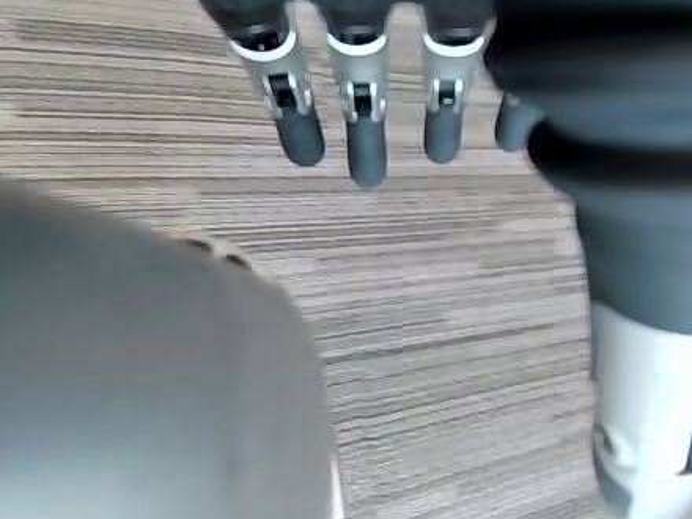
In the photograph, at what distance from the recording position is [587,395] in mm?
693

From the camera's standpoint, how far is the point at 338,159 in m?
0.661

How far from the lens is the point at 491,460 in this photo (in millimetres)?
633

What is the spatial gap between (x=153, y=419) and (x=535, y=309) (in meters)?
0.711

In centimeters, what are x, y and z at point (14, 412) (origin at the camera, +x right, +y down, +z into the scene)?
(-3.6, 1.7, 5.8)

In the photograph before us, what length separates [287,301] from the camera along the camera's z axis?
101 mm

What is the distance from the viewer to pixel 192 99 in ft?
2.051

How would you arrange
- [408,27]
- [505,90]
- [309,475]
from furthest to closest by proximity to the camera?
[408,27]
[309,475]
[505,90]

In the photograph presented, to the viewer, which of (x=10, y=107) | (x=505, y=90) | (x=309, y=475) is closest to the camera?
(x=505, y=90)

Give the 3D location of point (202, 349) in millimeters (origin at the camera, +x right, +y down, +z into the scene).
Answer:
(-21, 14, 75)

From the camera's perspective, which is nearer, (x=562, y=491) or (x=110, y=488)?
(x=110, y=488)

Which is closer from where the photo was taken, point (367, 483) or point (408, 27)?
point (367, 483)

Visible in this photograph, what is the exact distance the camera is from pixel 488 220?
70.7 centimetres

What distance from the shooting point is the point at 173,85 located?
623 mm

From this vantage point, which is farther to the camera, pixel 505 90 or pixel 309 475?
pixel 309 475

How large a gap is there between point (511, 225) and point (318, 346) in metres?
0.354

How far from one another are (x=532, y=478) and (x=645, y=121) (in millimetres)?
723

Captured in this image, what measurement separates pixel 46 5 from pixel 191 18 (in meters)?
0.152

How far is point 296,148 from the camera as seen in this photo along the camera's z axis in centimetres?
18.1

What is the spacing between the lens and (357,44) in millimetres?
125

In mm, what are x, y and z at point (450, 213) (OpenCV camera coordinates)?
(157, -69, 692)

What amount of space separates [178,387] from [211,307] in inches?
0.62

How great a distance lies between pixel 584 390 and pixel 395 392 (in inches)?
12.41
